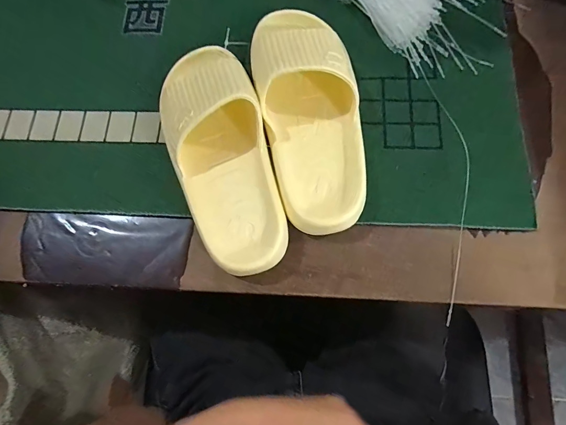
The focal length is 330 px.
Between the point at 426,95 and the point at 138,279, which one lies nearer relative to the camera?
the point at 138,279

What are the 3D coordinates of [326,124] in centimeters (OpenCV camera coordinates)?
(4.5, -9.1, 35.3)

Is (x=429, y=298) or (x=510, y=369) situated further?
(x=510, y=369)

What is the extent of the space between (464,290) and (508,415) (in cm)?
85.6

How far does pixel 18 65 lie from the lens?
2.186ft

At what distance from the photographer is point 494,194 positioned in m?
0.33

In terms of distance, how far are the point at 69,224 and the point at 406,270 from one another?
349mm

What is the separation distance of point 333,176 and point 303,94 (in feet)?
0.33

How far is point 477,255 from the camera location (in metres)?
0.32

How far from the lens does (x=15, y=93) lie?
0.65 meters

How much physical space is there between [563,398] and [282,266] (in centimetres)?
103.0

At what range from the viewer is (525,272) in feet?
1.03

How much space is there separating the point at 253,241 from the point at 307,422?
159 millimetres

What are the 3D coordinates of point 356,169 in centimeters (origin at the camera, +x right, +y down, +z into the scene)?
(7.2, -4.1, 32.9)

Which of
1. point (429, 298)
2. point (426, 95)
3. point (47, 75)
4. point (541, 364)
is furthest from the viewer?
point (541, 364)

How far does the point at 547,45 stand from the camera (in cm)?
39.1

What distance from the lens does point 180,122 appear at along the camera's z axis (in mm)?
319

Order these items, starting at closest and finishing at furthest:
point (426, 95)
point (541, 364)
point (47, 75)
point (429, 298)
point (429, 298), point (426, 95), point (47, 75), point (541, 364)

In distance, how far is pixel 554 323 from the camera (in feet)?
3.02

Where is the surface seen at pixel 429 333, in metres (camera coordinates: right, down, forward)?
(0.204, 0.170, 0.461)

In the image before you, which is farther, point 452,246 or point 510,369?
point 510,369

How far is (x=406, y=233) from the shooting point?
1.078ft

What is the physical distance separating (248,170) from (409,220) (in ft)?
0.55
